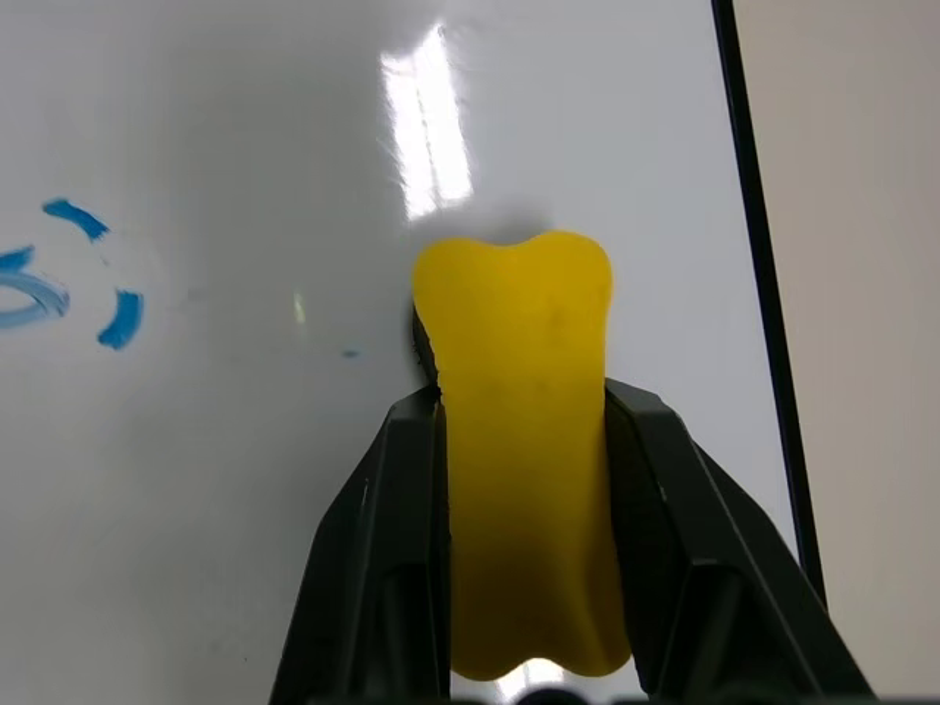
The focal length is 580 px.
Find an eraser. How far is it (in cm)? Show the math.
Position in the image: (519, 441)
Endpoints: (510, 245), (531, 659)
Apparent size = √((531 − 510)² + (659 − 245)²) = 415 px
Real size ≈ 6.1 cm
Depth = focal length × real size / apparent size = 580 × 6.1 / 415 = 8.5 cm
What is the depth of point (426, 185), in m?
0.10
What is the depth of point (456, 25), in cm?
10.2
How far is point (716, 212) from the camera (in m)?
0.11
